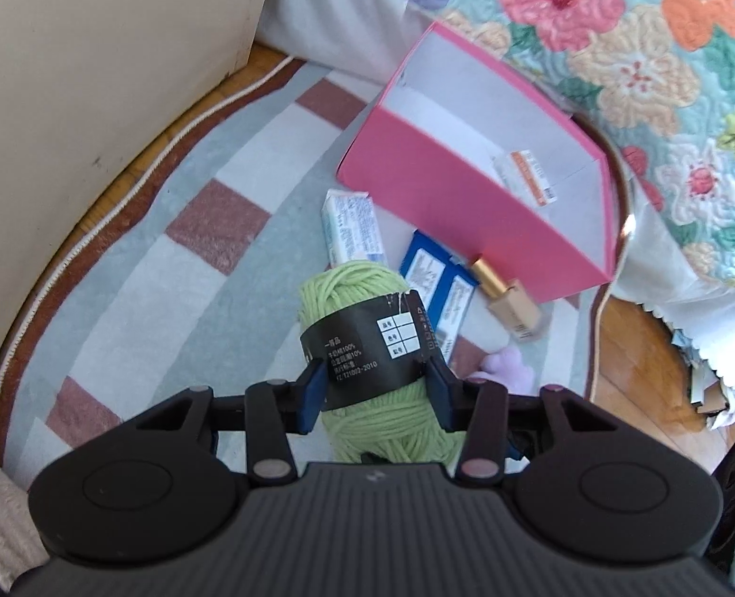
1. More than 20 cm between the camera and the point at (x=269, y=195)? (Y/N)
Y.
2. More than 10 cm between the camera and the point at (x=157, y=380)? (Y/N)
Y.
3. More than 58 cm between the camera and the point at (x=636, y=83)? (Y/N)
N.
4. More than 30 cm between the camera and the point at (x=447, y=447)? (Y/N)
N.
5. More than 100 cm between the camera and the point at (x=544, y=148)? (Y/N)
N.
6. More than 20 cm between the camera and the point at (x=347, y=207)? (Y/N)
Y.
